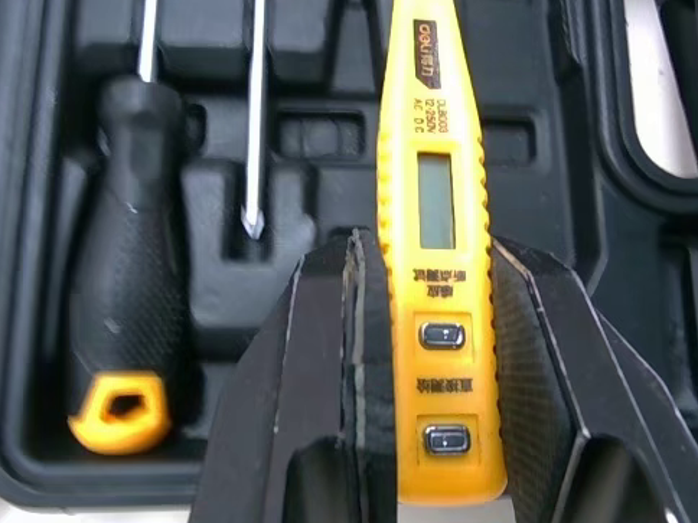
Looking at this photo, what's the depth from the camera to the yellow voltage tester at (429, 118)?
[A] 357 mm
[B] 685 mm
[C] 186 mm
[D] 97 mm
D

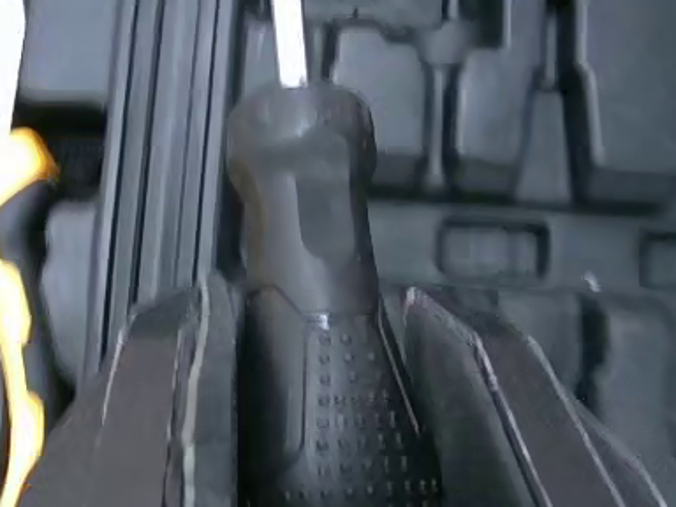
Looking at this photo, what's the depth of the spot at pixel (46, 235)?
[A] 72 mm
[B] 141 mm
B

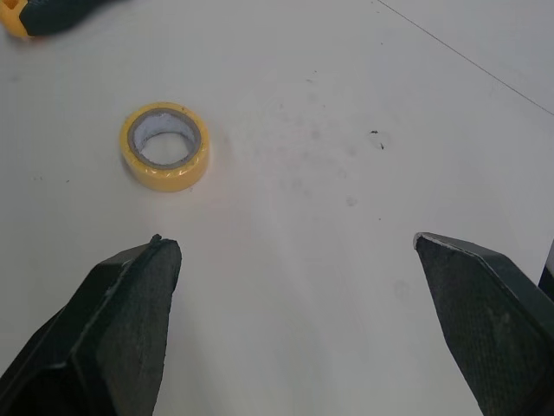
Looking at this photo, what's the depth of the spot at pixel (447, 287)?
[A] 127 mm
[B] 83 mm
B

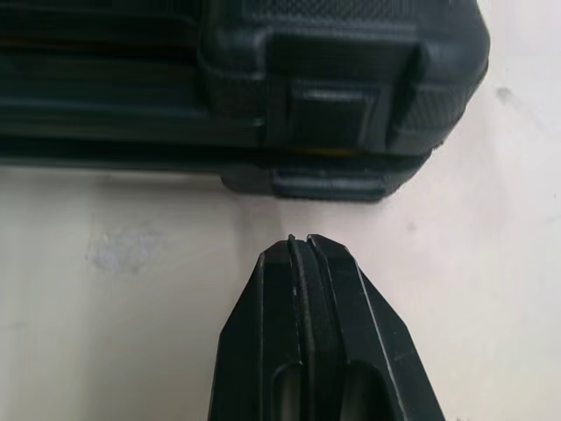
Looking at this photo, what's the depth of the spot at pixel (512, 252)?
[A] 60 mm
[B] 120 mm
B

